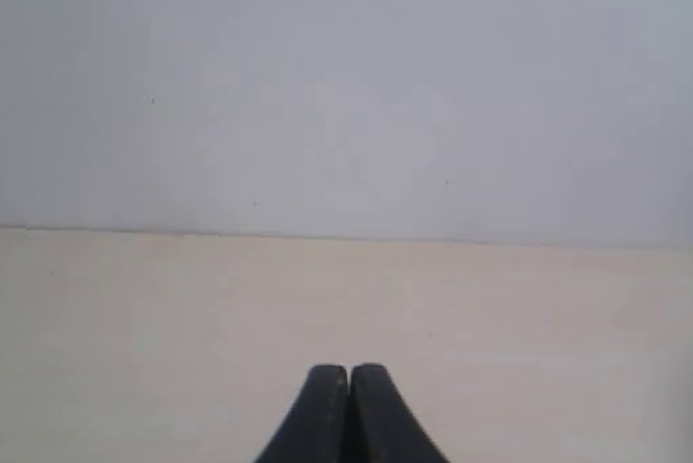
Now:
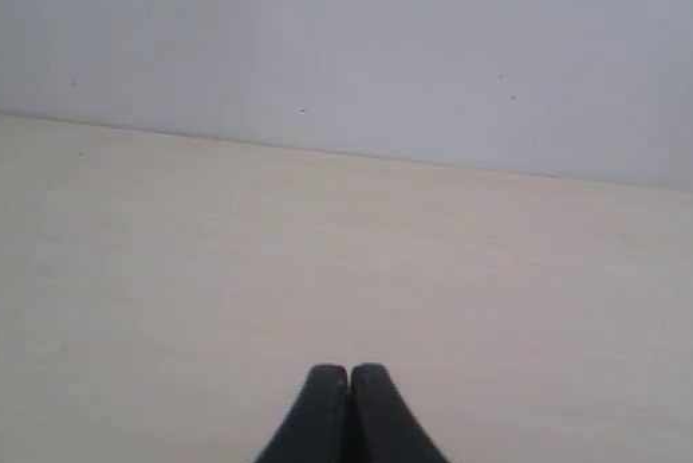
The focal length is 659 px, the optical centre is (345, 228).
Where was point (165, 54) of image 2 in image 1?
[129, 174]
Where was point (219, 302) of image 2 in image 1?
[211, 452]
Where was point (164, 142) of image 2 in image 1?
[138, 248]
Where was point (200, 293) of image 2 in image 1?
[193, 443]
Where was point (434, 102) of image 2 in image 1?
[384, 196]
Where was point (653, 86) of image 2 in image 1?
[579, 172]
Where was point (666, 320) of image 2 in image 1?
[592, 417]
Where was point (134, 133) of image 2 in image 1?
[109, 239]
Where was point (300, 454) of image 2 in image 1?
on the gripper
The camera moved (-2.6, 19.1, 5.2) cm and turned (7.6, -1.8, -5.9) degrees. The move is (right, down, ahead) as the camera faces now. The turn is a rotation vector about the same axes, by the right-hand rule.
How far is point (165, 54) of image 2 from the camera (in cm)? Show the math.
Same point in image 1: (129, 174)
Lens distortion: small
With the camera's turn undone = (129, 174) rotated by (-7.6, 1.8, 5.9) degrees = (155, 241)
Shift in y = 241 − 54 = 187 px
Pixels from centre = 241 − 228 = 13 px
Depth = (focal length × move down − pixels from centre × move ahead) ÷ shift = (659 × 19.1 − 13 × 5.2) ÷ 187 = (12586.9 − 67.6) ÷ 187 = 12519.3 ÷ 187 = 66.9 cm
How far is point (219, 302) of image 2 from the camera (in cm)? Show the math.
Same point in image 1: (211, 452)
Lens distortion: small
With the camera's turn undone = (211, 452) rotated by (-7.6, 1.8, 5.9) degrees = (198, 538)
Shift in y = 538 − 302 = 236 px
Pixels from centre = 538 − 228 = 310 px
Depth = (focal length × move down − pixels from centre × move ahead) ÷ shift = (659 × 19.1 − 310 × 5.2) ÷ 236 = (12586.9 − 1612) ÷ 236 = 10974.9 ÷ 236 = 46.5 cm
